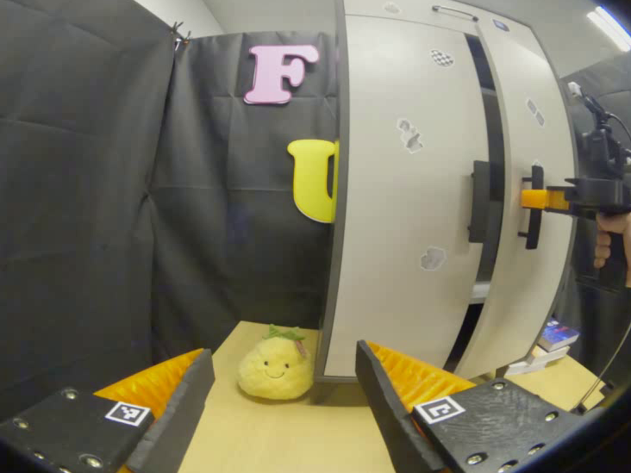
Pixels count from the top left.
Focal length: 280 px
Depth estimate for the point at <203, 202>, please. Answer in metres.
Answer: approx. 0.636m
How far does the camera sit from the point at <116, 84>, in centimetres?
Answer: approx. 41.5cm
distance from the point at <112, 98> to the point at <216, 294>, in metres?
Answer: approx. 0.628m
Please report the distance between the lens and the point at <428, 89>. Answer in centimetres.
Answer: approx. 32.3cm
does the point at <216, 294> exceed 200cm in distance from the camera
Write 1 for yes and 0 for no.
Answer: 0
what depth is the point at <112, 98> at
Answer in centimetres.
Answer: approx. 41.8cm
